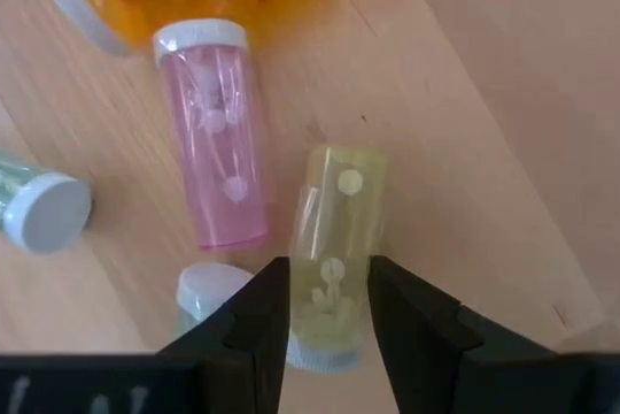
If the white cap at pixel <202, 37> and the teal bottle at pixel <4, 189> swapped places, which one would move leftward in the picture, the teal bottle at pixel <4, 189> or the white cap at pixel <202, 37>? the white cap
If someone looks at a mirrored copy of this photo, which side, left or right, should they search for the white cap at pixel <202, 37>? right
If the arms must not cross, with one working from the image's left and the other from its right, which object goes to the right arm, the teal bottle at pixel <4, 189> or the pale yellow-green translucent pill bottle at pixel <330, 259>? the pale yellow-green translucent pill bottle
